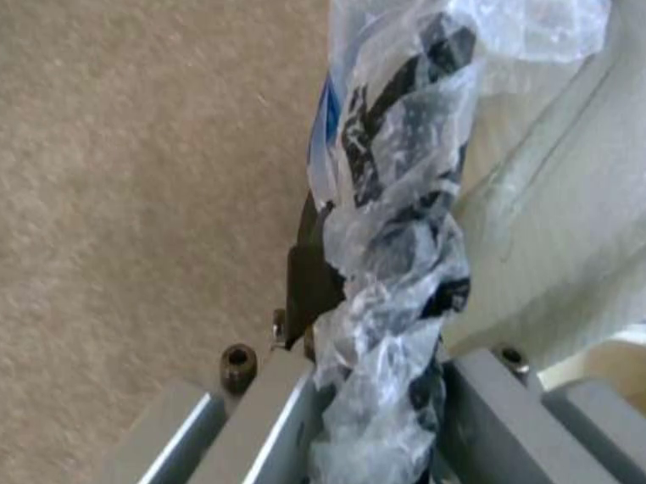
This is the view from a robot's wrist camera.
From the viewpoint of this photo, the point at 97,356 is 282 millimeters away.
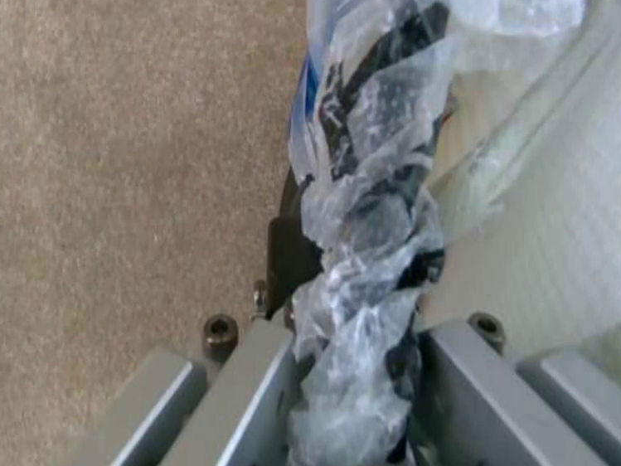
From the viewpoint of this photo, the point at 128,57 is 293 millimeters away.
